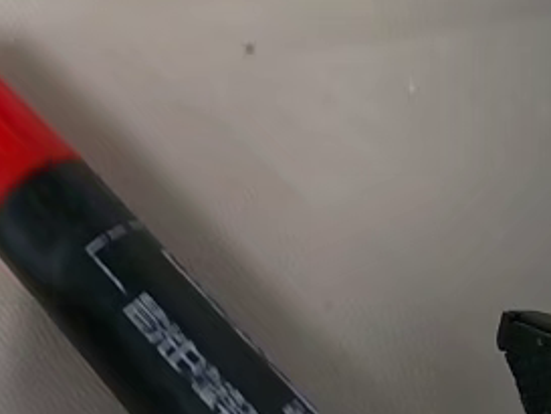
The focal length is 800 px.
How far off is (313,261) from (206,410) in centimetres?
3.1

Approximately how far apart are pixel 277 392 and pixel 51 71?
0.065 metres

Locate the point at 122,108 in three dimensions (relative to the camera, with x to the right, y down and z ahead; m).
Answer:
(-0.024, -0.016, 0.125)

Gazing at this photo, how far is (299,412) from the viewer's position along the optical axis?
9.6cm

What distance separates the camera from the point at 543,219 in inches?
4.65

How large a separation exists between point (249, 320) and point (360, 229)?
0.83 inches

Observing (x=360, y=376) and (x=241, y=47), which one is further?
(x=241, y=47)

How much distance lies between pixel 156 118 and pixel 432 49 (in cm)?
4.4

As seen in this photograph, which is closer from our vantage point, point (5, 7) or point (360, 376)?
point (360, 376)

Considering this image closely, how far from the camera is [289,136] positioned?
124mm

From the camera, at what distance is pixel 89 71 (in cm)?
12.7

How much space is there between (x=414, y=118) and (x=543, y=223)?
2.4 cm

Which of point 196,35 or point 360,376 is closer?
point 360,376

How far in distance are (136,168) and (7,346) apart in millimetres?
33

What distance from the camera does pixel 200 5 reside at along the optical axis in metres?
0.132

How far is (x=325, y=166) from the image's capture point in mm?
122

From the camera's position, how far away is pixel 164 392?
0.095 m

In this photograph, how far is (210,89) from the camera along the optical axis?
0.416 ft

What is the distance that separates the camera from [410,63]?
128 millimetres

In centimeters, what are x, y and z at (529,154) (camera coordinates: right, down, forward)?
(3.7, -0.7, 12.2)

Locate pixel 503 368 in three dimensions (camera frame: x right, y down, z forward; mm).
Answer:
(30, 22, 110)
